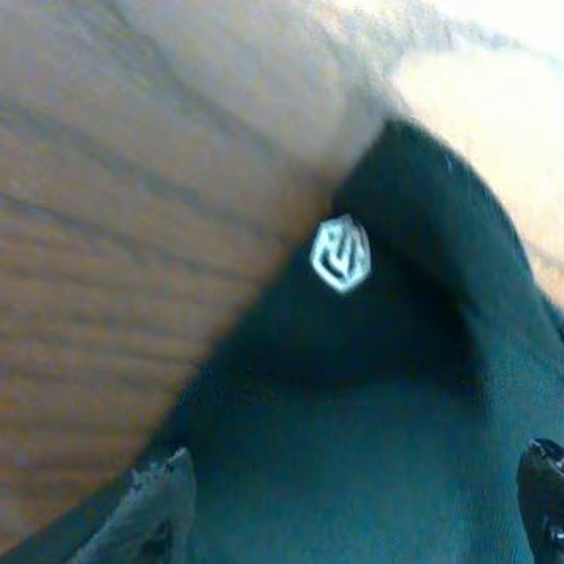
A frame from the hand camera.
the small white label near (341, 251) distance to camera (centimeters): 12
